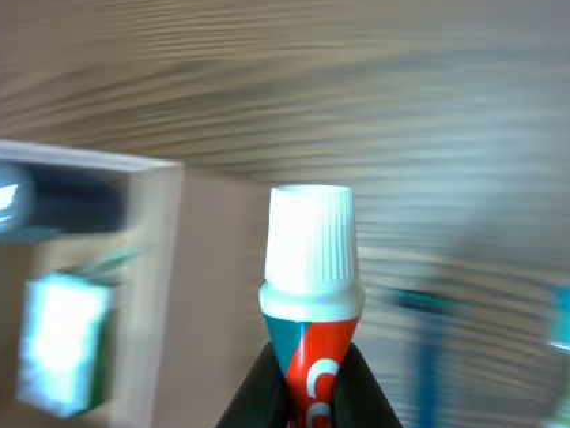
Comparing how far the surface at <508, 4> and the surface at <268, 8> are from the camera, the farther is the surface at <268, 8>.
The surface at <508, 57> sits 23.6 cm from the camera.
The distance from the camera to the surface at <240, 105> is 29.9 cm.
